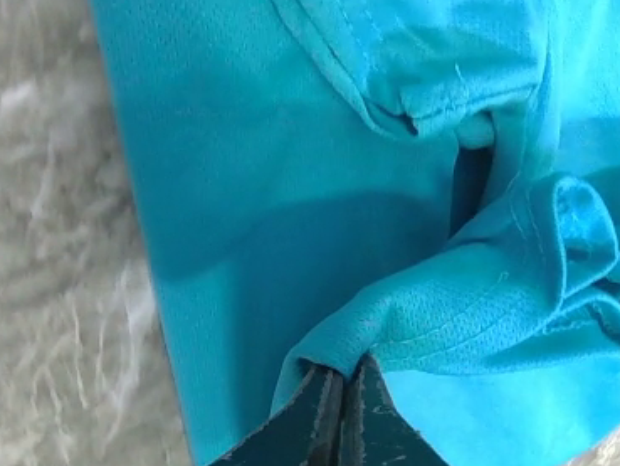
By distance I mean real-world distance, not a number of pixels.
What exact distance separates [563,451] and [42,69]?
244 mm

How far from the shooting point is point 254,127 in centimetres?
17.3

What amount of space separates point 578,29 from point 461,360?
0.126m

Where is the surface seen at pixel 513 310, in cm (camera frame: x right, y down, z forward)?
(5.0, 1.9, 15.8)

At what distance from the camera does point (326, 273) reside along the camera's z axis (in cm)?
19.8

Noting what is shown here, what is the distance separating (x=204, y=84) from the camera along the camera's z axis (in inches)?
6.41

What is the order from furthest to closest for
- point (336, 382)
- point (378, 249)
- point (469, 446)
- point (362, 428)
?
point (469, 446), point (378, 249), point (336, 382), point (362, 428)

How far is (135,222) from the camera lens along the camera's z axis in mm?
172

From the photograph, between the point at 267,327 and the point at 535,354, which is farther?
the point at 267,327

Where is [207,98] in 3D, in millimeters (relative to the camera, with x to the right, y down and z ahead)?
(-24, -32, 165)

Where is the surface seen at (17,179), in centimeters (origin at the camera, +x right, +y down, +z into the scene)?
(-6.5, -1.2, 15.4)

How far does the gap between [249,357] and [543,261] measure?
3.53 inches

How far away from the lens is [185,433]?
0.653 ft

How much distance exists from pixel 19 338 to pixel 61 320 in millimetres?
10

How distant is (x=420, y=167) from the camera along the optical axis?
20.1 centimetres

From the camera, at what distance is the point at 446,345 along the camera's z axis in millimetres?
157

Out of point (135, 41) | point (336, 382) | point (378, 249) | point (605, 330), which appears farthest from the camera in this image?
point (378, 249)

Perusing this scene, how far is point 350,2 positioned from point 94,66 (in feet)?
0.201

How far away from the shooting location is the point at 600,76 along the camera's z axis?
232mm

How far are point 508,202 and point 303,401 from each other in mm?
95

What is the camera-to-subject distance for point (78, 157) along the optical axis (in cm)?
15.9

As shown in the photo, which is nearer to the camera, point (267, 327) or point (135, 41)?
point (135, 41)
